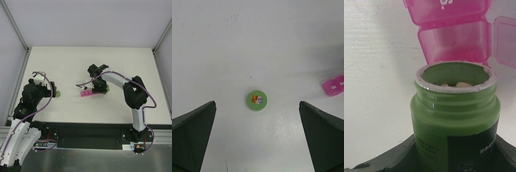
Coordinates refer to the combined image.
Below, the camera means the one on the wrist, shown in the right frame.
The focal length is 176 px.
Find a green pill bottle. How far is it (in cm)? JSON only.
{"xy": [454, 135], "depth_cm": 8.3}
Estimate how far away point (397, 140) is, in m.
0.224
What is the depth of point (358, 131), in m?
0.205
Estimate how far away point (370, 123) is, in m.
0.193
